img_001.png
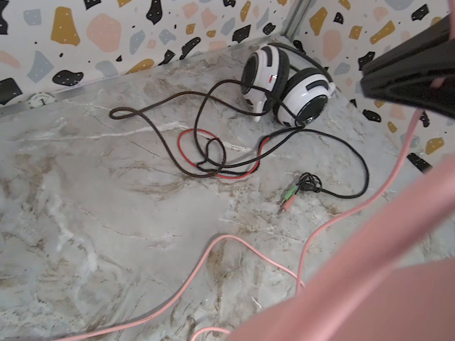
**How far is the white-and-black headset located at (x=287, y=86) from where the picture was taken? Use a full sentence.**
The range from the camera to the white-and-black headset located at (x=287, y=86) is 0.510 meters.

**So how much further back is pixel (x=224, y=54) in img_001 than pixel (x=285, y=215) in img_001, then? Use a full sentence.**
Relative to the camera, pixel (x=224, y=54) in img_001 is deeper than pixel (x=285, y=215) in img_001 by 0.182 meters.

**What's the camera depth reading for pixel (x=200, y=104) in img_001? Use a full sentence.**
In camera coordinates, pixel (x=200, y=104) in img_001 has a depth of 0.528 meters.

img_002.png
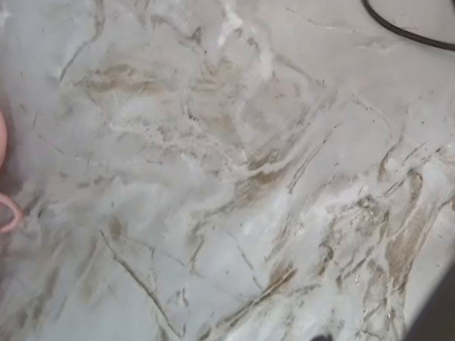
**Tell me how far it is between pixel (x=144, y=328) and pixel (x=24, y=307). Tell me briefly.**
Pixel (x=144, y=328) and pixel (x=24, y=307) sit about 0.088 meters from each other.

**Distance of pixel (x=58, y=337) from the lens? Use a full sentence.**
From the viewpoint of this photo, pixel (x=58, y=337) is 0.361 meters away.

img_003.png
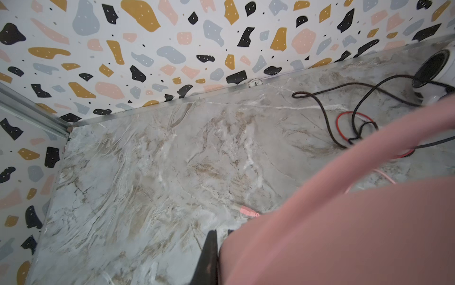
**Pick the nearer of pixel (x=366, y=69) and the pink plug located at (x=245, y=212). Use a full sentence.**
Of the two, pixel (x=366, y=69) and the pink plug located at (x=245, y=212), the one nearest the camera is the pink plug located at (x=245, y=212).

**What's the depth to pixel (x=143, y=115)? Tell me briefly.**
The z-distance from the camera to pixel (x=143, y=115) is 0.438 meters.

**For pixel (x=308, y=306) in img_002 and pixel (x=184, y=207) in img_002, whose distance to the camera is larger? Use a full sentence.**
When pixel (x=308, y=306) in img_002 and pixel (x=184, y=207) in img_002 are compared by camera distance, the farther is pixel (x=184, y=207) in img_002.

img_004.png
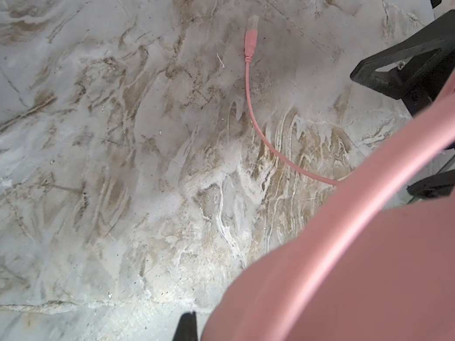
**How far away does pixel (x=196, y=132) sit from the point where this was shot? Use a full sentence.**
In this image, the depth of pixel (x=196, y=132) is roughly 0.323 meters.

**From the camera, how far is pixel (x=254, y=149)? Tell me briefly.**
The camera sees pixel (x=254, y=149) at a depth of 0.362 meters.

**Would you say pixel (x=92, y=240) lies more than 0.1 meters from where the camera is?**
Yes

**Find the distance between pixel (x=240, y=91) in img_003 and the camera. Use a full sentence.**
Relative to the camera, pixel (x=240, y=91) in img_003 sits at a depth of 0.425 meters.

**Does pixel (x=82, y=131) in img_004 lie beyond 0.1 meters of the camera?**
Yes

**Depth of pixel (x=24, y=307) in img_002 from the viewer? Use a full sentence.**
As far as I can tell, pixel (x=24, y=307) in img_002 is 0.376 meters from the camera.

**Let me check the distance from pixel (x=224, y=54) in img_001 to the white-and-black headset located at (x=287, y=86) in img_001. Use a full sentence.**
The actual distance between pixel (x=224, y=54) in img_001 and the white-and-black headset located at (x=287, y=86) in img_001 is close to 0.193 meters.

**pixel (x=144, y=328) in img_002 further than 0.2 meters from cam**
Yes

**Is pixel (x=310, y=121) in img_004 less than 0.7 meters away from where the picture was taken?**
Yes

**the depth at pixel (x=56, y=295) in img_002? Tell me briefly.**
The camera depth at pixel (x=56, y=295) in img_002 is 0.368 meters.

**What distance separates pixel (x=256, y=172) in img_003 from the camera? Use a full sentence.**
The camera sees pixel (x=256, y=172) in img_003 at a depth of 0.333 meters.

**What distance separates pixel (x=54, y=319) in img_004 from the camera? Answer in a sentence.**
The camera's distance to pixel (x=54, y=319) in img_004 comes out to 0.250 meters.

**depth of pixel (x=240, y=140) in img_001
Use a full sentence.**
Pixel (x=240, y=140) in img_001 has a depth from the camera of 0.513 meters.

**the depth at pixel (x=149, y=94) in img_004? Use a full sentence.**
The distance between the lens and pixel (x=149, y=94) in img_004 is 0.299 meters.

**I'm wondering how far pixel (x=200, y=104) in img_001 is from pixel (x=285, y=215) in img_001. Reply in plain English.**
Straight-line distance, pixel (x=285, y=215) in img_001 to pixel (x=200, y=104) in img_001: 0.238 meters.

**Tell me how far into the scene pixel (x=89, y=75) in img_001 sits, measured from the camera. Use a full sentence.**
The distance between the lens and pixel (x=89, y=75) in img_001 is 0.488 meters.

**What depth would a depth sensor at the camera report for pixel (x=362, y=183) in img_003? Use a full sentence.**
In camera coordinates, pixel (x=362, y=183) in img_003 has a depth of 0.298 meters.

